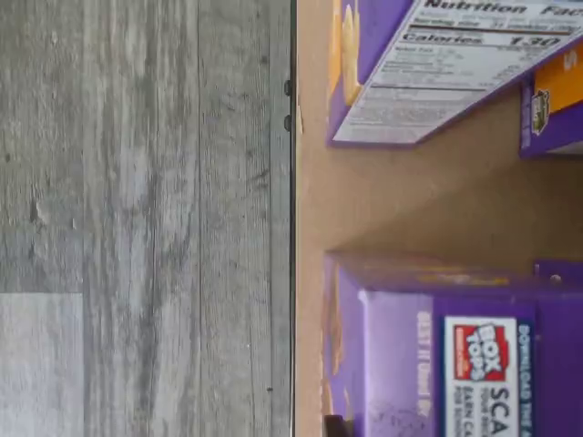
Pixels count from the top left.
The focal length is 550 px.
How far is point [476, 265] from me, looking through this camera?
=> Approximately 302 mm
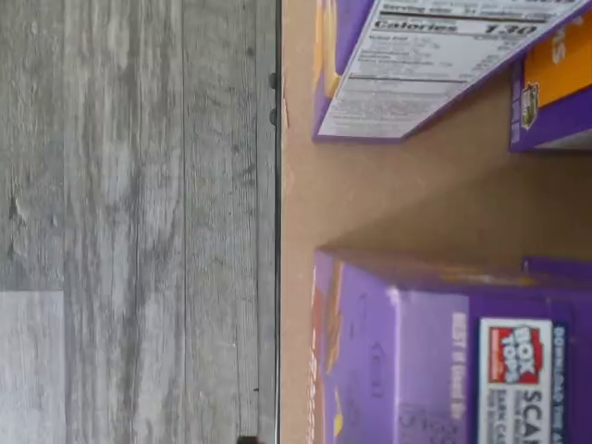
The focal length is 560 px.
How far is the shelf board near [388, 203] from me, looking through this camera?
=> Approximately 300 mm
